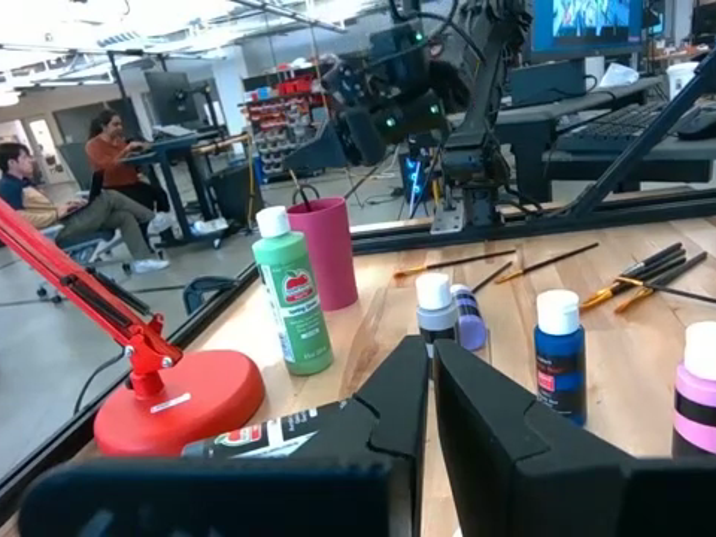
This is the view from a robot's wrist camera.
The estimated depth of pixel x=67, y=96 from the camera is 4.285 meters.
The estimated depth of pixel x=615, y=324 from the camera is 0.465 meters.
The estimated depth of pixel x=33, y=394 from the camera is 2.210 meters.
